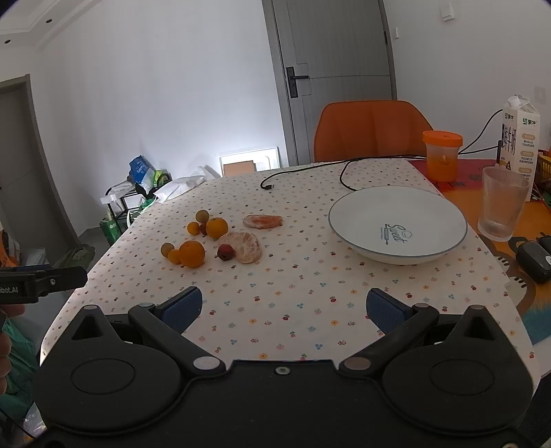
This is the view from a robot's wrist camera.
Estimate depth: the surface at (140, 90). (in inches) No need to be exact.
65 inches
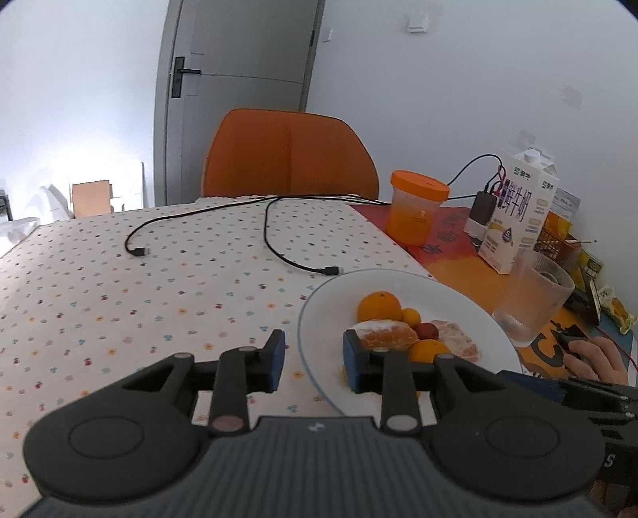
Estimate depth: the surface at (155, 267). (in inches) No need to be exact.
13 inches
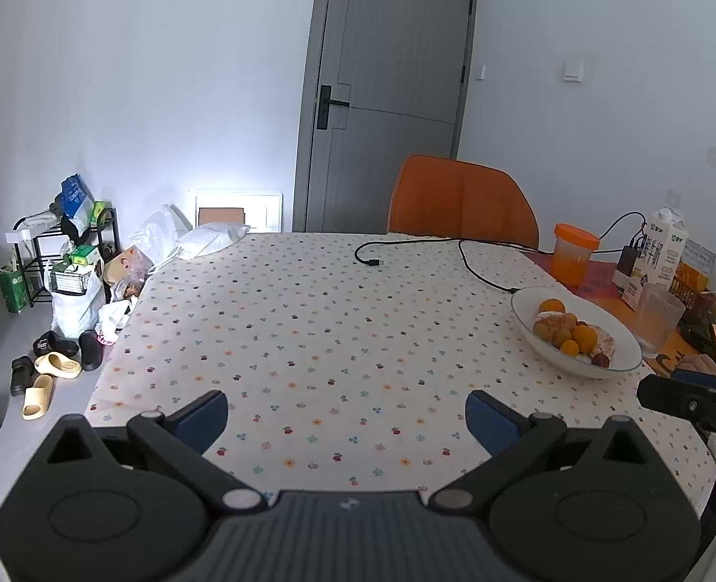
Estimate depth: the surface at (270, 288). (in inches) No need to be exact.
19 inches
